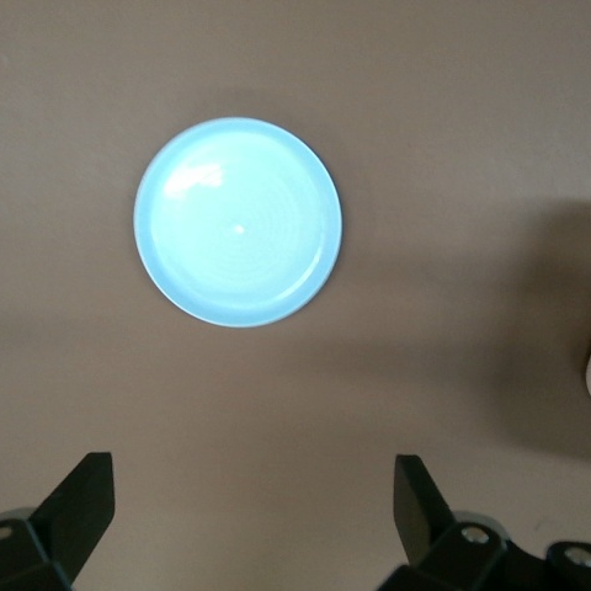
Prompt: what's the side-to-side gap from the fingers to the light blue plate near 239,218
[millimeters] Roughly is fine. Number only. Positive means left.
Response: 31

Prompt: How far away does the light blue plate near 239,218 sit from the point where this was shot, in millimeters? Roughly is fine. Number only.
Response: 439

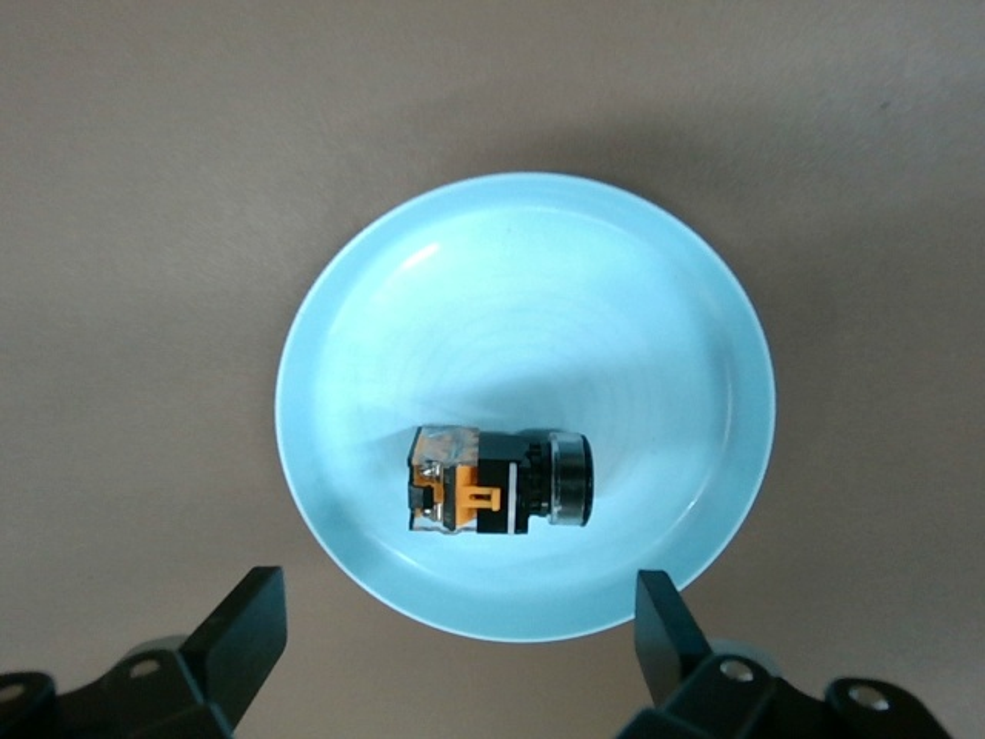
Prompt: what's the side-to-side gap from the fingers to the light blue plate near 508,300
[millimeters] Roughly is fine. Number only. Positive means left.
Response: -14

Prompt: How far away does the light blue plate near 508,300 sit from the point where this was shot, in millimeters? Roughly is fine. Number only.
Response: 220

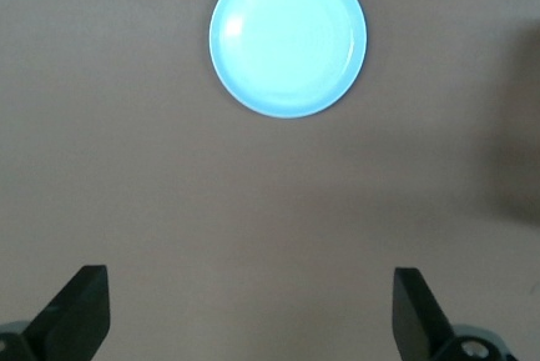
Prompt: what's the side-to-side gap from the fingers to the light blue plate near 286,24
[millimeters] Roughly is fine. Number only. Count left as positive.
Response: -16

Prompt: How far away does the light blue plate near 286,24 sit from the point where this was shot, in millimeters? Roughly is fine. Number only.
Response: 580

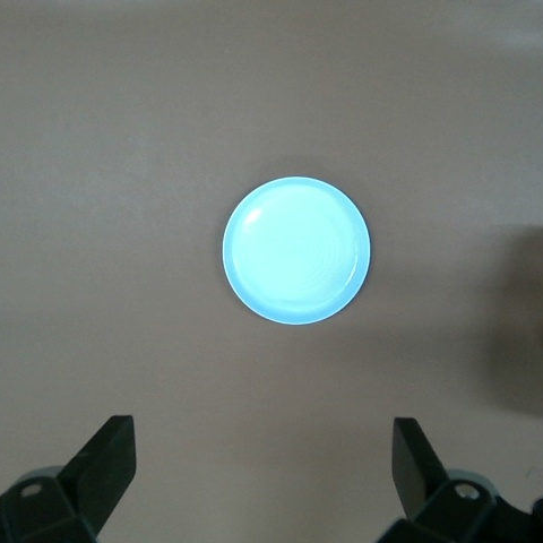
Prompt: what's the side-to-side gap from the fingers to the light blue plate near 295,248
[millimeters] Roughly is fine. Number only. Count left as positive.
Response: -16

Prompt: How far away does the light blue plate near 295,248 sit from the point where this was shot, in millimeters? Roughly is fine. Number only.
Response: 563

